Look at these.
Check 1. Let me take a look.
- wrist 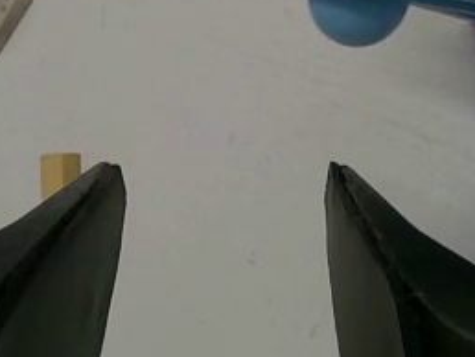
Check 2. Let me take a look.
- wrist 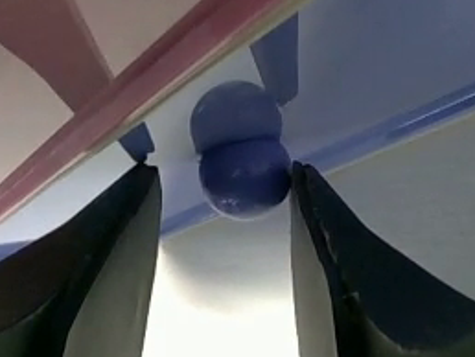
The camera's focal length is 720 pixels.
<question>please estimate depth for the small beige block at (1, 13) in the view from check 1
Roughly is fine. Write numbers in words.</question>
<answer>eighteen inches</answer>
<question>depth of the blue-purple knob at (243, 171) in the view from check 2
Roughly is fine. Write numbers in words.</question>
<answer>six inches</answer>
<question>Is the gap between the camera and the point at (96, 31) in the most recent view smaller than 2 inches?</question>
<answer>no</answer>
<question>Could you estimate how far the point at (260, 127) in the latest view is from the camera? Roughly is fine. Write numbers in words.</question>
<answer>six inches</answer>
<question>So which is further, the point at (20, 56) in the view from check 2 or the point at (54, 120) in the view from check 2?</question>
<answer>the point at (54, 120) in the view from check 2</answer>
